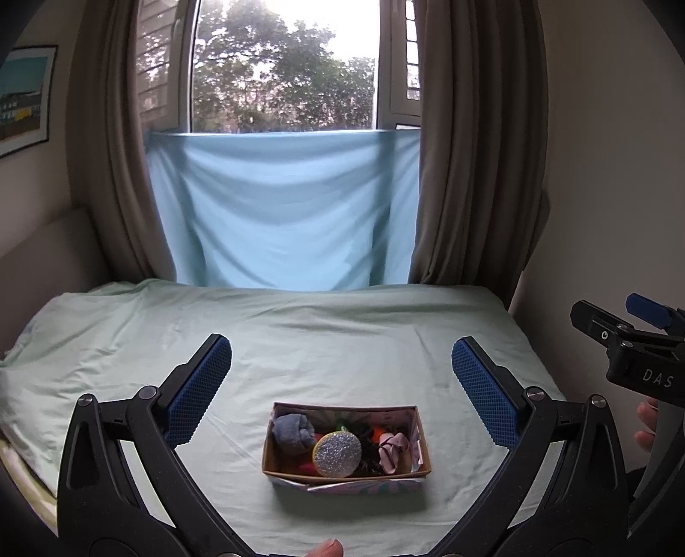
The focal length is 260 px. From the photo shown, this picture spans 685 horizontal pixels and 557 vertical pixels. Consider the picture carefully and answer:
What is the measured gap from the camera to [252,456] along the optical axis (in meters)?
0.458

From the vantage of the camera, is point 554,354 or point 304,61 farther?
point 304,61

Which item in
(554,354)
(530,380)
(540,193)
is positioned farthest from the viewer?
(540,193)

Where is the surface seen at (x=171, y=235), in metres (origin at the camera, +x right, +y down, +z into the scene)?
(-0.858, -0.143, 1.121)

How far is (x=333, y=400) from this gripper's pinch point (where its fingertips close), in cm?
58.5

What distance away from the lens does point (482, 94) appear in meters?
0.732

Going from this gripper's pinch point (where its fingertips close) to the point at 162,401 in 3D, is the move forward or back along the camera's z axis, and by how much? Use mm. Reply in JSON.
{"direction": "back", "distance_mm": 64}

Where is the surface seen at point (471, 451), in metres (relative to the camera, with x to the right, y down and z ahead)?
(0.310, 0.450, 0.456)

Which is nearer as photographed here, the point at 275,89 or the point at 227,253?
the point at 275,89

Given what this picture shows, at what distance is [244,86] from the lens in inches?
34.85

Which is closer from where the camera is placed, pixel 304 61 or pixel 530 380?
pixel 530 380

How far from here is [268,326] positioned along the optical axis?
0.853m

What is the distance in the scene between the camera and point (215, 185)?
1036 millimetres

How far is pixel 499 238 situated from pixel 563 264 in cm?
33.0

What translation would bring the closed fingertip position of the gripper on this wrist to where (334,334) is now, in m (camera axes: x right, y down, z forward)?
(-0.024, 0.192, 0.704)

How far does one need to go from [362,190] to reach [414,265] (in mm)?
379

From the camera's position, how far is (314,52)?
839 mm

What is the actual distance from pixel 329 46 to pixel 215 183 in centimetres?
77.9

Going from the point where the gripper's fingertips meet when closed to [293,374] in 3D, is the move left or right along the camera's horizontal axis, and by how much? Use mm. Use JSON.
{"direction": "left", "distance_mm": 138}

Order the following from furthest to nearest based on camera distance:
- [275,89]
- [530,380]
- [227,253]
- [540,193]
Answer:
[227,253] > [275,89] > [540,193] > [530,380]

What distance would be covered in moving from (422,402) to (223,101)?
52.41 inches

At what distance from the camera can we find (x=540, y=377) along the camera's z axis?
0.603m

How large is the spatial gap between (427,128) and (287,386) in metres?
0.929

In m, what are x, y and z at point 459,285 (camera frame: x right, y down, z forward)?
(0.486, 0.087, 1.016)

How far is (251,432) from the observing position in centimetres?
51.4

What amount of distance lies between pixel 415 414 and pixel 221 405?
48.5cm

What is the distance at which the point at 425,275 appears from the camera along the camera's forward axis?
1041mm
